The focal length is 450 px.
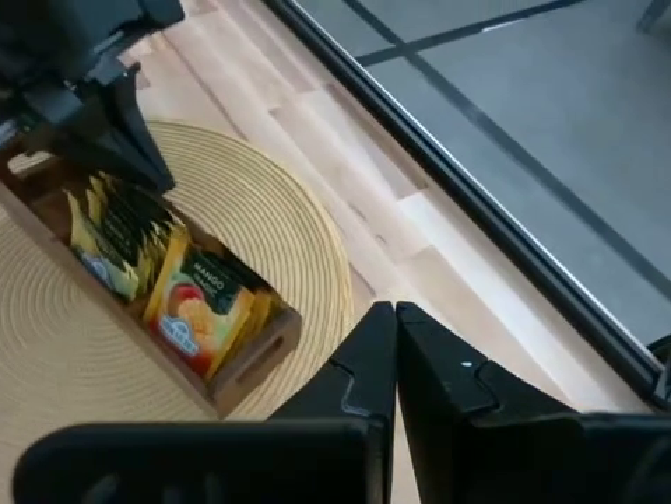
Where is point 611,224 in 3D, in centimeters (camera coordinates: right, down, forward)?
(101.4, -10.0, 160.8)

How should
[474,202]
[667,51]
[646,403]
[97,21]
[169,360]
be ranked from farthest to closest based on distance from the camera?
[667,51]
[474,202]
[646,403]
[169,360]
[97,21]

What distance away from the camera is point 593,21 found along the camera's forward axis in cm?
237.3

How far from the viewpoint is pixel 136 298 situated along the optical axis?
0.29 metres

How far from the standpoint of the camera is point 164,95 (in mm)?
469

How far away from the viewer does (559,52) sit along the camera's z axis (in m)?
2.18

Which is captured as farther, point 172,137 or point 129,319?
point 172,137

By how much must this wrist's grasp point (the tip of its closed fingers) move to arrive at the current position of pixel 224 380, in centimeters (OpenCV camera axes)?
(-8.0, 5.7, 15.9)

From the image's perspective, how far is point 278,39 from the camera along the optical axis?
1.787 ft

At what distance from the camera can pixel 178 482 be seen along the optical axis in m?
0.04

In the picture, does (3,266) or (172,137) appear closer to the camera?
(3,266)

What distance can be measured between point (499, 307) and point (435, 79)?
1771 mm

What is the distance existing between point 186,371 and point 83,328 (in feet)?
0.36

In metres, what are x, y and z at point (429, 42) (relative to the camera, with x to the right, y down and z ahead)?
(0.441, -0.973, 2.080)

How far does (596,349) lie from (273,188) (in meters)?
0.31

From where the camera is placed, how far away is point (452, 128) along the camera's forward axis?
1.78m

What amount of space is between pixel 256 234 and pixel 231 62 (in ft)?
0.78

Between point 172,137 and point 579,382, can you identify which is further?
point 172,137

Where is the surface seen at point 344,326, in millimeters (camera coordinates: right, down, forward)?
(7, 57, 352)

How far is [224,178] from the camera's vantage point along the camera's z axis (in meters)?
0.42

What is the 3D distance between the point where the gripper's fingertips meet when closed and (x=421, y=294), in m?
0.28

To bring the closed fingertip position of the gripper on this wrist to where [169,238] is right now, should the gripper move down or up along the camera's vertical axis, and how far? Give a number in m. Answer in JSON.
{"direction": "up", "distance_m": 0.026}

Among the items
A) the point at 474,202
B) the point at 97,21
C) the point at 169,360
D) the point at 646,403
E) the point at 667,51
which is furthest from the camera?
the point at 667,51

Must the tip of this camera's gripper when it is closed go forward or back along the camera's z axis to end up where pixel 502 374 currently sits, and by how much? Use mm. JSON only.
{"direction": "back", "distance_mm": 40}

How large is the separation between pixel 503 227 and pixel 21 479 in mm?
416

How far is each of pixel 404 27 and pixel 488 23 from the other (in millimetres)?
470

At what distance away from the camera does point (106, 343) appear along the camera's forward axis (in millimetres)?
327
